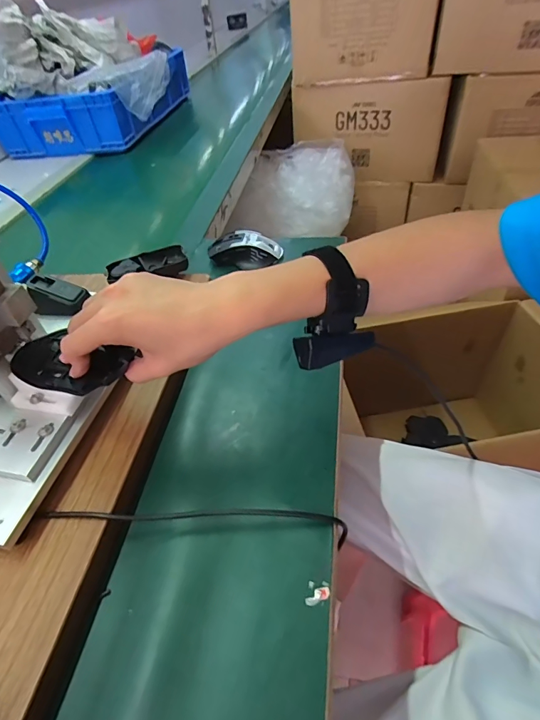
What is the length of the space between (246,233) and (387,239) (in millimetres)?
333

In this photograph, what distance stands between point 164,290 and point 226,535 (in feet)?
0.681

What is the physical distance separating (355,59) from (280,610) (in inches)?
60.59

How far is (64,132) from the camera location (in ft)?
3.529

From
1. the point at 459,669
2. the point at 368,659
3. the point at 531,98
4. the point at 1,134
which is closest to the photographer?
the point at 459,669

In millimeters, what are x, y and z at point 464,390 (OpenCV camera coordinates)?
(605, 93, 1268)

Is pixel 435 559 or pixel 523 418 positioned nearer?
pixel 435 559

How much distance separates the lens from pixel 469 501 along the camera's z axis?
44.5 centimetres

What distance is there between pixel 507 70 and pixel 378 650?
5.648 feet

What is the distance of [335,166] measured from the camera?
4.172 feet

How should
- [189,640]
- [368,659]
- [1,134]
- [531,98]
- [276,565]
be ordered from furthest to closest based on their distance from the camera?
[531,98], [1,134], [368,659], [276,565], [189,640]

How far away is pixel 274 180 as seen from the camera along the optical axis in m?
1.320

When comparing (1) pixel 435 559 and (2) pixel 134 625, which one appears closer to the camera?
(2) pixel 134 625

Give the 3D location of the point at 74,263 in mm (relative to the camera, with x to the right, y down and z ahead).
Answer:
(-661, -327, 1343)

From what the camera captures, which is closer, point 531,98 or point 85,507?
point 85,507

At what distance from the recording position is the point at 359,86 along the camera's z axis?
1.355 meters

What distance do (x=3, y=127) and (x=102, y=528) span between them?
4.129ft

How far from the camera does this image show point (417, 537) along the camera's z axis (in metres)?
0.441

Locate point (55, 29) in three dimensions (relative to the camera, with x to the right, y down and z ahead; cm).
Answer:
(-54.9, -84.3, 100.3)

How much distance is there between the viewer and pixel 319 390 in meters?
0.435

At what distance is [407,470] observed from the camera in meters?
0.478

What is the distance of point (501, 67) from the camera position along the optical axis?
1.315 m

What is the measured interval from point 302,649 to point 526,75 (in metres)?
1.732
